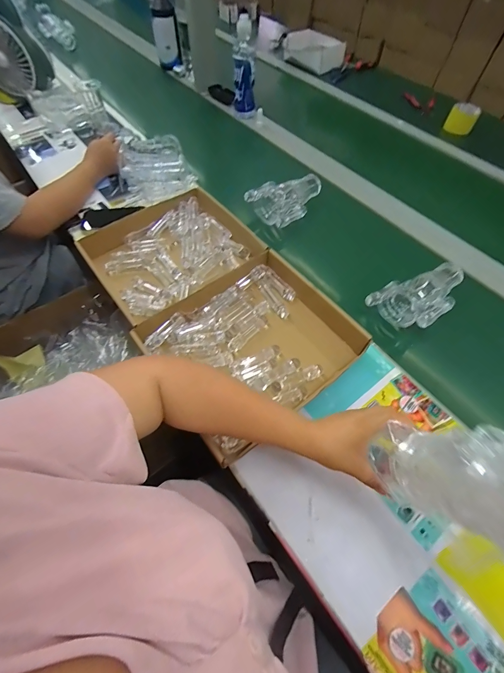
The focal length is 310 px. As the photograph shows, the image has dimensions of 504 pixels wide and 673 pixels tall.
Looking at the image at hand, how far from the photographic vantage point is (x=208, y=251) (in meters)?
0.668

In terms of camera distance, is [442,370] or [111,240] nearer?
[442,370]

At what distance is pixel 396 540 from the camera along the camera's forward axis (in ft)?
1.373

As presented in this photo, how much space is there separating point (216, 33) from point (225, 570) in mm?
1473

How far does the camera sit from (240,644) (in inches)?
9.25

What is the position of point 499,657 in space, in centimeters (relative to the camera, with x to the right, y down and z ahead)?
(29.3, 37.9, 36.2)

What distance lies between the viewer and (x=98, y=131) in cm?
95.3

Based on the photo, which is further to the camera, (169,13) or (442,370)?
(169,13)

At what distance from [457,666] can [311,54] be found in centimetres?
176.1

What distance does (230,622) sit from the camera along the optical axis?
0.241 meters

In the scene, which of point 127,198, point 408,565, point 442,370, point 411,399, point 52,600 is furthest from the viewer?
point 127,198

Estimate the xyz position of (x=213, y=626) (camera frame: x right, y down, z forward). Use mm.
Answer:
(-29, 217, 230)

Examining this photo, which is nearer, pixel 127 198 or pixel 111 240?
pixel 111 240

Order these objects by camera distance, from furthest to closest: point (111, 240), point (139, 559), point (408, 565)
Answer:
point (111, 240) > point (408, 565) > point (139, 559)

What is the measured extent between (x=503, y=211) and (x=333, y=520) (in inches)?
59.21

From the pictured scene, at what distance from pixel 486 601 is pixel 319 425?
12.11 inches

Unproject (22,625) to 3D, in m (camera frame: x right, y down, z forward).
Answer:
(-0.121, 0.151, 0.161)

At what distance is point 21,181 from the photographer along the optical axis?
106.4cm

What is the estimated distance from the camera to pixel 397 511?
0.434 m

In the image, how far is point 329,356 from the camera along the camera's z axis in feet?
2.025

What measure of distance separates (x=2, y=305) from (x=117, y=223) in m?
0.438

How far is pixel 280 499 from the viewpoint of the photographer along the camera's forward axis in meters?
0.445

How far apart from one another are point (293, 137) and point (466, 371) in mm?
948
